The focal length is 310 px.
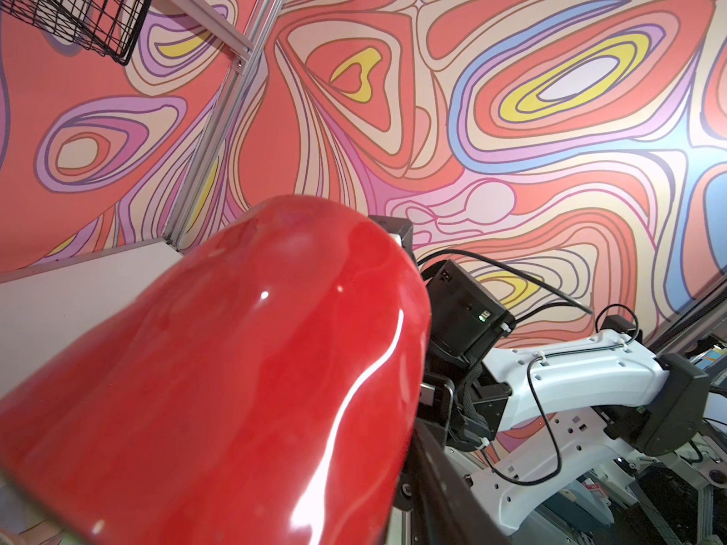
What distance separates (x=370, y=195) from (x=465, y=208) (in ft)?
0.657

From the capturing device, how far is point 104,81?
421 millimetres

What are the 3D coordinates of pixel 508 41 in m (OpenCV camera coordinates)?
(0.259, -0.390, 0.566)

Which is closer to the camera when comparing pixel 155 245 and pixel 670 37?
pixel 670 37

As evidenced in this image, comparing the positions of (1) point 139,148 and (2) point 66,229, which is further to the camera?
(1) point 139,148

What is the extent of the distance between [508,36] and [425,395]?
2.107 ft

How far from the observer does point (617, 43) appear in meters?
0.546

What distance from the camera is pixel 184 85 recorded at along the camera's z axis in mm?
548

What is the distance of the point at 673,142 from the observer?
0.576 metres

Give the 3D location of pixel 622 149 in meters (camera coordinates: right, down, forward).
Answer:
(0.467, -0.210, 0.588)

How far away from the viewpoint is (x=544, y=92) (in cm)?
57.8

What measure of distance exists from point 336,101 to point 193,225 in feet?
1.511

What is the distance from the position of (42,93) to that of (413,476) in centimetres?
58.0

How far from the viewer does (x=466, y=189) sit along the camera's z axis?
64.1cm

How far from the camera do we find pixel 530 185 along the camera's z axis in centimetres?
62.4

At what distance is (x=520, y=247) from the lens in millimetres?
658

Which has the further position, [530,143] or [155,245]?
[155,245]
